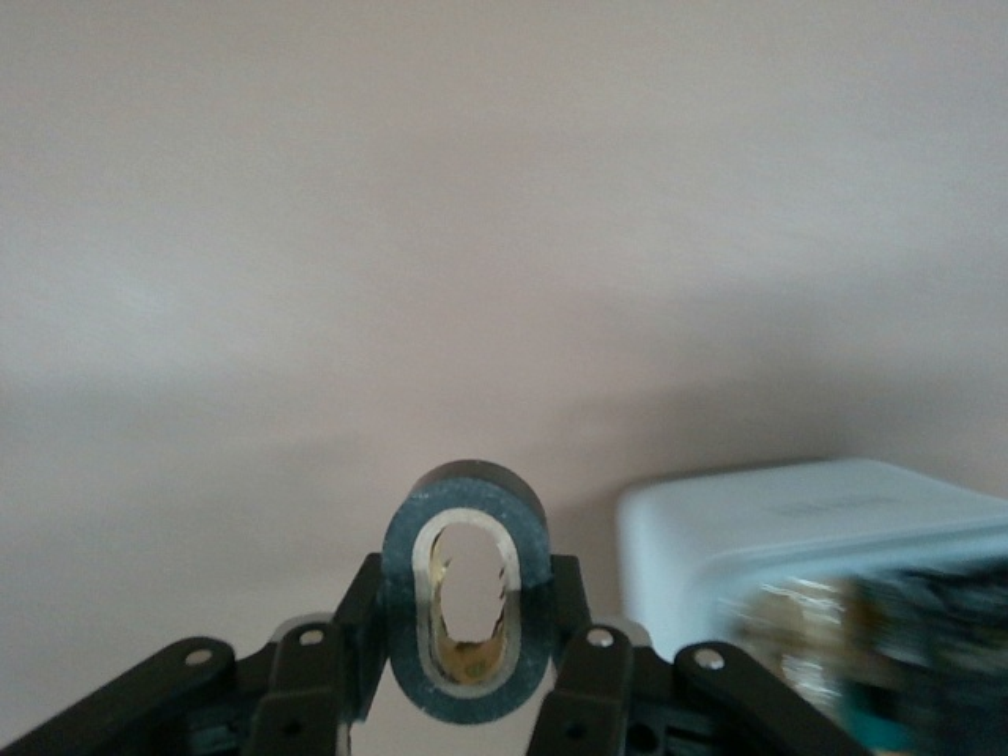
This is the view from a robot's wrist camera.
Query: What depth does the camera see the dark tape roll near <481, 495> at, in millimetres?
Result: 141
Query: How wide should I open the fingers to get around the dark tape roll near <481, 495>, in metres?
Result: 0.04
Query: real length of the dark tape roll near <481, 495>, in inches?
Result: 2
